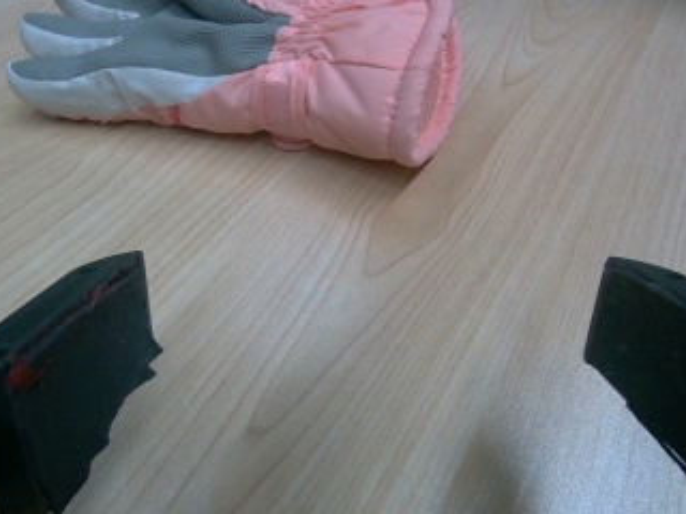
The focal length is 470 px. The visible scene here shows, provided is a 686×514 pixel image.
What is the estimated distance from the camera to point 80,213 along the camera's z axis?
0.552 feet

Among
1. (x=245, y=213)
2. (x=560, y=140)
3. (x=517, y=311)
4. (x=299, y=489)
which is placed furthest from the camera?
(x=560, y=140)

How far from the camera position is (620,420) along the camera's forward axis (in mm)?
119

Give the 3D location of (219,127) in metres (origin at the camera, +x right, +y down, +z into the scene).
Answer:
(-0.050, -0.053, 0.187)

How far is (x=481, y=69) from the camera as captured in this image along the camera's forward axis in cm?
22.8

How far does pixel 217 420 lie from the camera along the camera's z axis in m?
0.119

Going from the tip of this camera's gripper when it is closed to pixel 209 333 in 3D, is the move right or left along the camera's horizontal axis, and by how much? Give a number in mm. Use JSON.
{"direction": "left", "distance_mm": 45}

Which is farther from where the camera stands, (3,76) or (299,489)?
(3,76)

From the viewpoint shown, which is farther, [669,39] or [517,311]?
[669,39]

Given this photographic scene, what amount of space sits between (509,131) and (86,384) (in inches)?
7.16

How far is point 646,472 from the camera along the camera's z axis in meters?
0.111

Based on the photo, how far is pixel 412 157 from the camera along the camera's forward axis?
0.165 meters

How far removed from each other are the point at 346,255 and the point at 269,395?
5.3cm

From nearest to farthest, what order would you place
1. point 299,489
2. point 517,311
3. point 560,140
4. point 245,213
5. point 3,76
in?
point 299,489 < point 517,311 < point 245,213 < point 560,140 < point 3,76

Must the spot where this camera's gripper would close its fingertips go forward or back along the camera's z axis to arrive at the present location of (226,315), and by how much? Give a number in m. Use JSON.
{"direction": "forward", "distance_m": 0.026}

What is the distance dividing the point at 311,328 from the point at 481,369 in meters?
0.048

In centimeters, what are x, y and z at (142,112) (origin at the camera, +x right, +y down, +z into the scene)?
(-8.5, -6.1, 19.2)

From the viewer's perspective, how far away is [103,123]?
20.5 centimetres

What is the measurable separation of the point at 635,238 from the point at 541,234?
30 mm

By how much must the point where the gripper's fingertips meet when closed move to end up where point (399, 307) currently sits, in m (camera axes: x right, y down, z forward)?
(0.012, 0.008, 0.027)

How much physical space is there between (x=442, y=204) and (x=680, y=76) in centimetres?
14.9

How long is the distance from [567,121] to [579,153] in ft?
0.072

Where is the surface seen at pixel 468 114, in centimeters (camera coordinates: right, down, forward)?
(5.4, -6.2, 20.5)

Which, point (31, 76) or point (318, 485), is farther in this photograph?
point (31, 76)

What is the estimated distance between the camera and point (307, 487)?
0.109 meters

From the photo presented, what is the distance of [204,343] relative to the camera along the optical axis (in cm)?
13.3

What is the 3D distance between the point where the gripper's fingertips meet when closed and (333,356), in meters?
0.028
